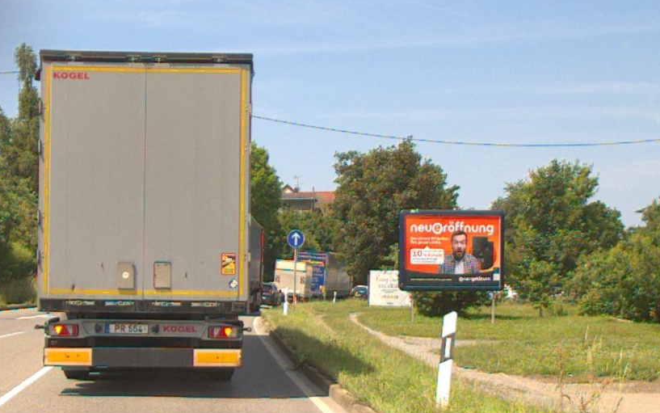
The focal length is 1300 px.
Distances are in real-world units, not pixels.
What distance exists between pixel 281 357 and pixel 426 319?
26349 mm

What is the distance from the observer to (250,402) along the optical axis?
15222 millimetres

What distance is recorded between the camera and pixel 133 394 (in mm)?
15548

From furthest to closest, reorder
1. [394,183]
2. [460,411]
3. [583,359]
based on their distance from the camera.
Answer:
[394,183] > [583,359] > [460,411]

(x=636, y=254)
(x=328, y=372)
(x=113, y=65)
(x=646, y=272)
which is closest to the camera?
(x=113, y=65)

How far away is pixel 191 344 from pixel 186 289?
3.81 ft

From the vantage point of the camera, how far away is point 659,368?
88.2ft

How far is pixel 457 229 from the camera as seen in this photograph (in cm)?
4913

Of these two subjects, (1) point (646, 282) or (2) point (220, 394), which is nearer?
(2) point (220, 394)

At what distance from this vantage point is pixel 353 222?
72354 millimetres

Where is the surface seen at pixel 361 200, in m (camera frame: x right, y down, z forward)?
(1.67, -0.28, 72.17)

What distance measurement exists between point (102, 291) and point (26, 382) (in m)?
2.54

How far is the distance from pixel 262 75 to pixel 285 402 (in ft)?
12.0

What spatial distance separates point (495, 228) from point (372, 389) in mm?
34971

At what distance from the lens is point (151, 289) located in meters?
15.2

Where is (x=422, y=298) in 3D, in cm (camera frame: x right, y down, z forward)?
(399, 383, 5716)

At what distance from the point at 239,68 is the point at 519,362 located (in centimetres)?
1394

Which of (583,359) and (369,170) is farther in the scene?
(369,170)

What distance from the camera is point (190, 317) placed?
18.2 metres

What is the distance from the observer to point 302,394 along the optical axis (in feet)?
53.1

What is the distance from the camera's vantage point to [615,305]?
176 feet

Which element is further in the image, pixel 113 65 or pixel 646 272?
pixel 646 272

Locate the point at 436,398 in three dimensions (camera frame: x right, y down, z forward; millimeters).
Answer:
(1030, 1781, 12746)
